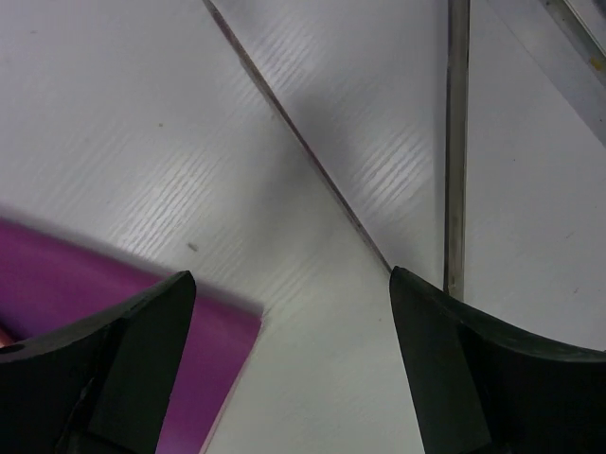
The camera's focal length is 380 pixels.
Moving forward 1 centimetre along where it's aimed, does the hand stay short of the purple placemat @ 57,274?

yep

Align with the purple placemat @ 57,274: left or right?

The purple placemat @ 57,274? left.

